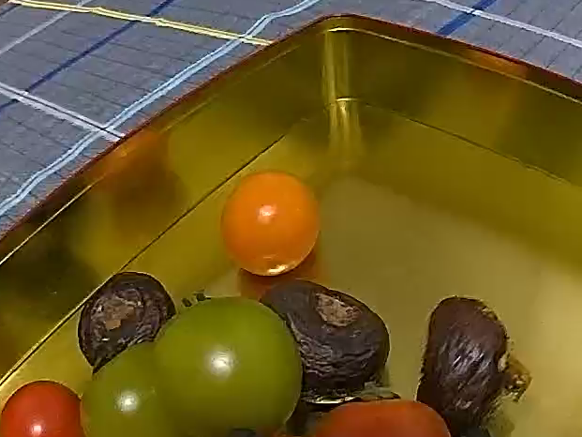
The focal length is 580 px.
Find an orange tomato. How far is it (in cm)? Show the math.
Position in the image: (269, 220)
Opposite edges: (261, 276), (279, 172)
Size in the image = √((279 - 261)² + (276 - 172)²) = 106 px
Actual size ≈ 3.6 cm
Depth = focal length · actual size / size in the image = 580 · 3.6 / 106 = 19.7 cm
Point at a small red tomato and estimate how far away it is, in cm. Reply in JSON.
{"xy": [42, 429], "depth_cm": 14.3}
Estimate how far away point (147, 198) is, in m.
0.20
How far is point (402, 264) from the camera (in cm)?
20.6
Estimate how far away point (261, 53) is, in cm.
21.6
